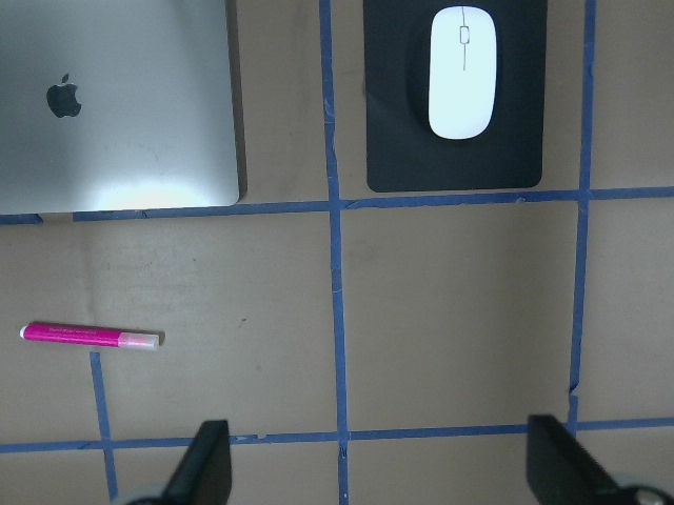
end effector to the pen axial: 31.5 cm
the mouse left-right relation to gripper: right
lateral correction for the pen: left
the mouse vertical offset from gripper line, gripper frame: 18.4 cm up
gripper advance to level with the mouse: 28.9 cm
